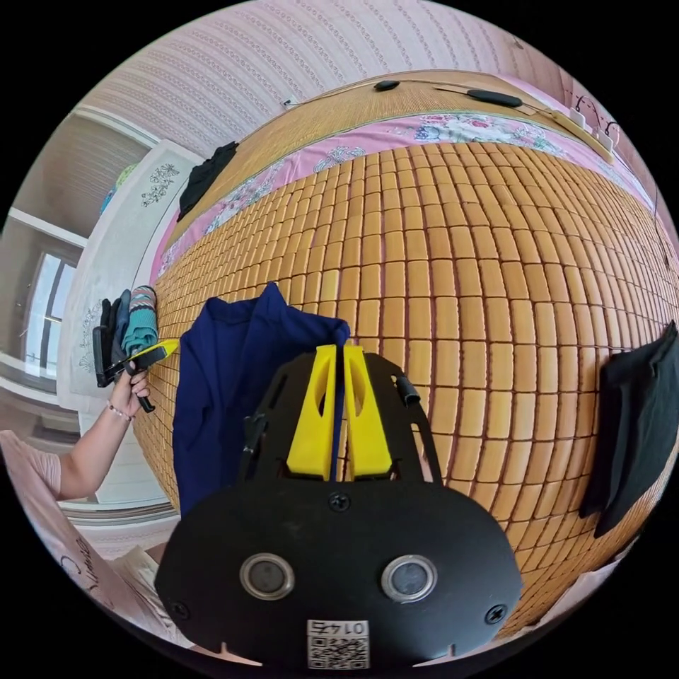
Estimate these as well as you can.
Between pixel [277, 332] and pixel [209, 341], the one that comes first in depth is pixel [277, 332].
Pixel [407, 486] is at a depth of 2 inches.
In camera coordinates, pixel [479, 428] has a depth of 5 inches.
Between pixel [455, 363] and pixel [274, 351], the nearer to the camera turns out to be pixel [455, 363].
